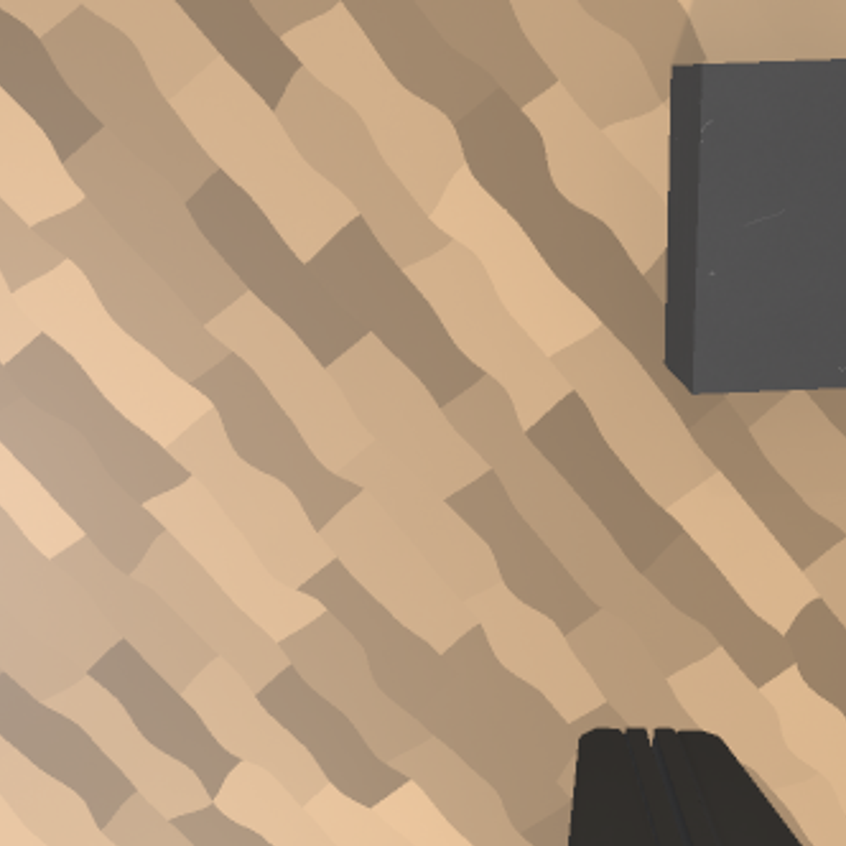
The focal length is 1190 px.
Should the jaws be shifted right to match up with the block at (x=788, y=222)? yes
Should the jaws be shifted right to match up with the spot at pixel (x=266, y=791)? no
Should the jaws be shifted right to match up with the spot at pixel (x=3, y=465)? no
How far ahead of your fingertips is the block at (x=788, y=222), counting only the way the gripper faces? 6.6 centimeters in the pointing direction.
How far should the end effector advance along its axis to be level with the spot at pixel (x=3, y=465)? The spot at pixel (x=3, y=465) is 8.2 centimeters ahead.
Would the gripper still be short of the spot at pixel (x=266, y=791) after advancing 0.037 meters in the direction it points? yes
